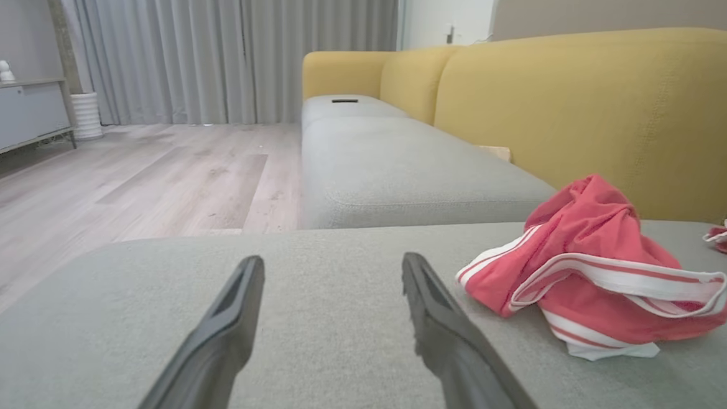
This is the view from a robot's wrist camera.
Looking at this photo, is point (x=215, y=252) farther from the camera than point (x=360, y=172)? No
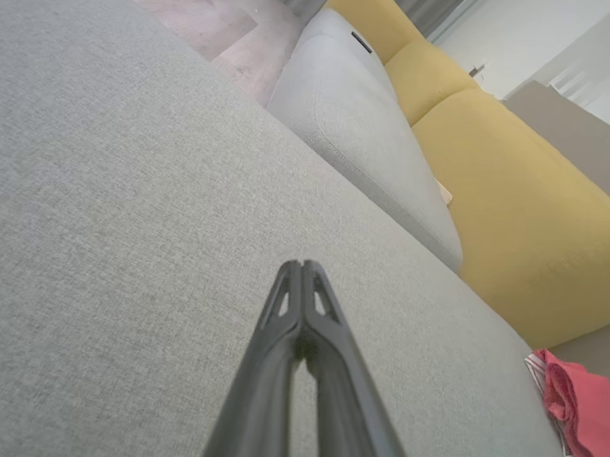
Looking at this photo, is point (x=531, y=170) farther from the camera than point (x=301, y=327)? Yes
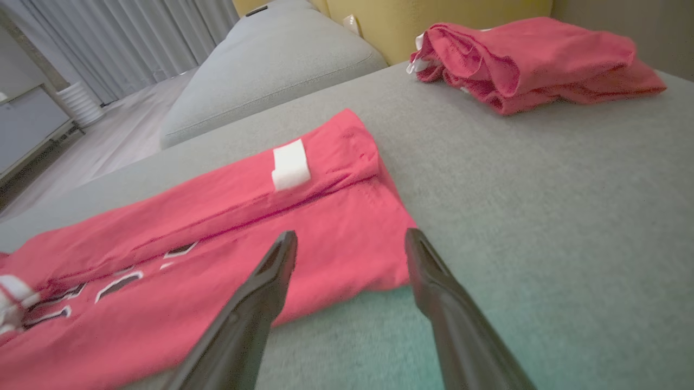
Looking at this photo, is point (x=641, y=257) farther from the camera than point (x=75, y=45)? No
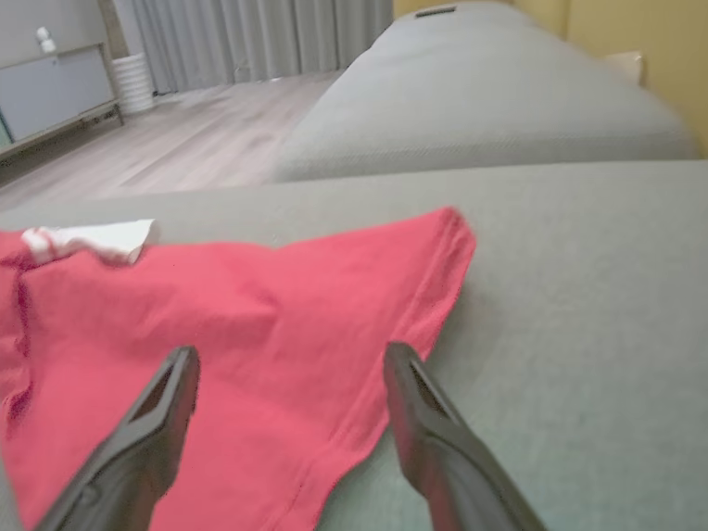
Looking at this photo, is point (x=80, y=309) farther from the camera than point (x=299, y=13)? No
